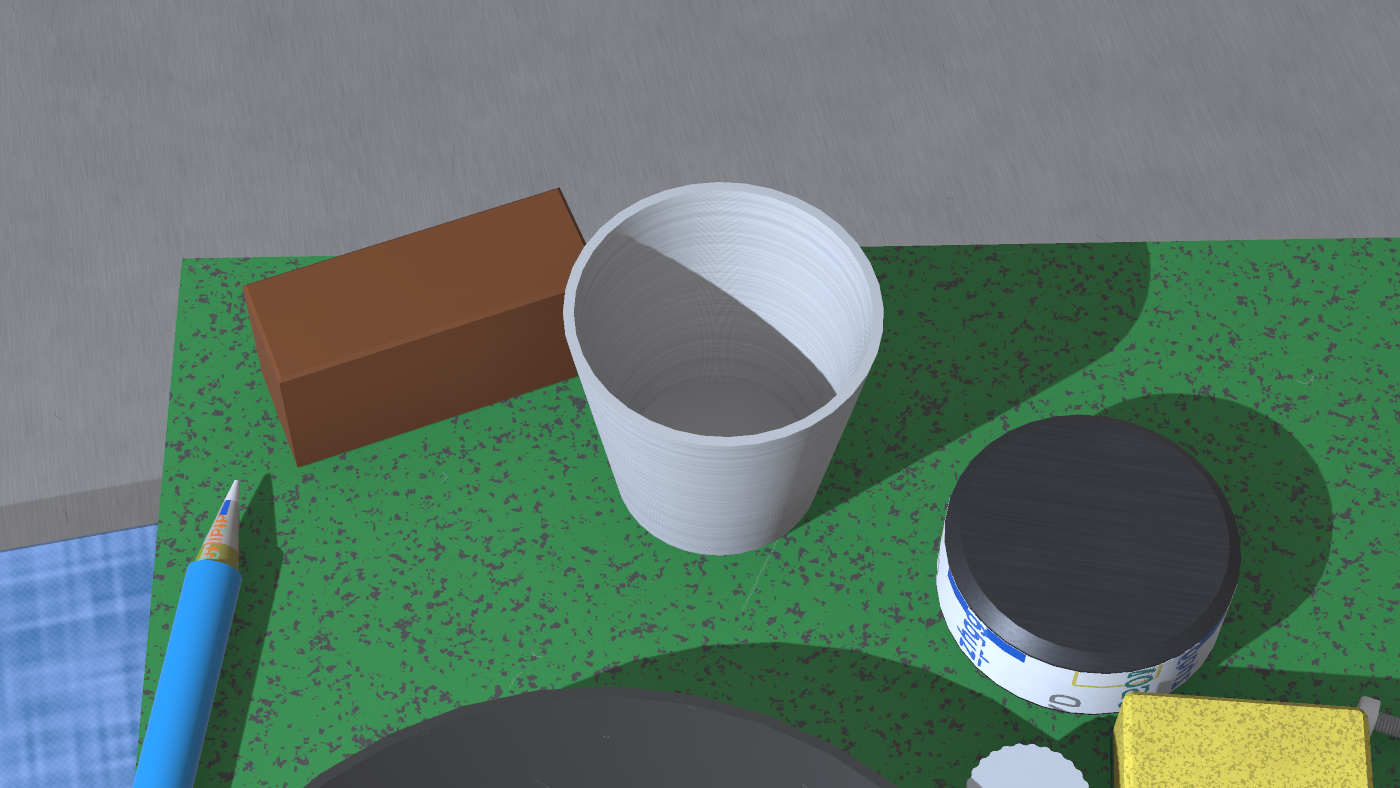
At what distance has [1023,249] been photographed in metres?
0.857

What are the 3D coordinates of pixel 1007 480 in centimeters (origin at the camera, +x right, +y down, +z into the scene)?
(8.9, 2.5, 76.9)

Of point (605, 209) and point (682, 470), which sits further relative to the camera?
point (605, 209)

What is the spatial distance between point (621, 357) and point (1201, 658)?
0.190 m

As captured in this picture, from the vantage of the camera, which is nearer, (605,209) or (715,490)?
(715,490)

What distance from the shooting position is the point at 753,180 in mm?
1895

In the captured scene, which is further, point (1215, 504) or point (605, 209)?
point (605, 209)

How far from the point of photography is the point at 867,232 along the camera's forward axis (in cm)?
187.2

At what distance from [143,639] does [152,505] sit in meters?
0.987

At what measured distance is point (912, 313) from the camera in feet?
2.765

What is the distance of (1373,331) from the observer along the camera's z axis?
0.842 metres

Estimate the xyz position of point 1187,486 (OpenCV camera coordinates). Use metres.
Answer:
(0.141, 0.027, 0.769)

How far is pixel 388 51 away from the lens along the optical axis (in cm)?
195.5

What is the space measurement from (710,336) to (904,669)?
0.386ft

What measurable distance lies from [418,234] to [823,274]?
12.4 cm

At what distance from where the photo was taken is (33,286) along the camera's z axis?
1.837 m

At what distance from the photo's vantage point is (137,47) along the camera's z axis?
1954mm
